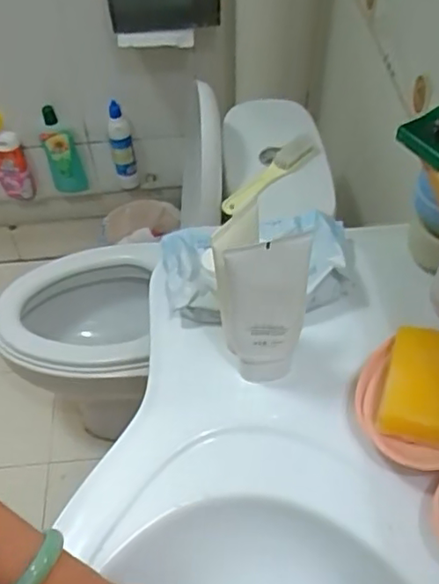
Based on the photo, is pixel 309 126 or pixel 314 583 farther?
pixel 309 126

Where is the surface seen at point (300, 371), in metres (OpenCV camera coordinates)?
(0.083, 0.083, 0.604)

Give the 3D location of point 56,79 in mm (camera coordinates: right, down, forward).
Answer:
(-383, -492, 1465)

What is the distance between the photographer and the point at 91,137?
1554 millimetres

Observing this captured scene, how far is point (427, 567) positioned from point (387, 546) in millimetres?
35

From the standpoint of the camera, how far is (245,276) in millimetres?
486

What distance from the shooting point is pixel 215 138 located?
104.7 centimetres

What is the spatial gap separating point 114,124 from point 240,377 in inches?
43.53

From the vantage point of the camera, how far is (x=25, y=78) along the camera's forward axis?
1.465m

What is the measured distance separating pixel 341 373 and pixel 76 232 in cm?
131.7

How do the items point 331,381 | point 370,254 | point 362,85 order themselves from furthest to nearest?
point 362,85 > point 370,254 > point 331,381

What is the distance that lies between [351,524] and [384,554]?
3.6 cm

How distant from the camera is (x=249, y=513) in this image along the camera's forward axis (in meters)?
0.525

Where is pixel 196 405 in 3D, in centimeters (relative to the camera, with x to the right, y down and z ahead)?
(-2.3, 11.4, 58.2)

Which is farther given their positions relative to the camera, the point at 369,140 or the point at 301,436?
the point at 369,140

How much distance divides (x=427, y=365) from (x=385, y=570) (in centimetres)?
18.3

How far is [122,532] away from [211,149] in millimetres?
719

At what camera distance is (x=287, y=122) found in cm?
104.1

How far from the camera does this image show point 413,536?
492 millimetres

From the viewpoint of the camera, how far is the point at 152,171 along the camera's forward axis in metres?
1.725

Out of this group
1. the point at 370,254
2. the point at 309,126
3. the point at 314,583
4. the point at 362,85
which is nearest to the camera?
the point at 314,583

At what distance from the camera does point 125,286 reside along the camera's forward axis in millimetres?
1363

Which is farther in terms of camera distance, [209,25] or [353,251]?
[209,25]
